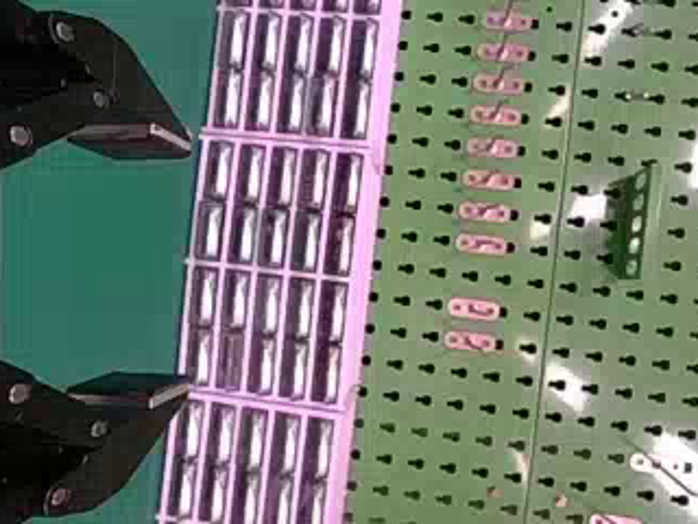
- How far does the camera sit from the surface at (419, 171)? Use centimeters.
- About 75.0 centimeters
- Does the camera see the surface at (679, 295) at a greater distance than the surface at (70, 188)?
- Yes
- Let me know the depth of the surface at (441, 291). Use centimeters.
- About 71.4 centimeters
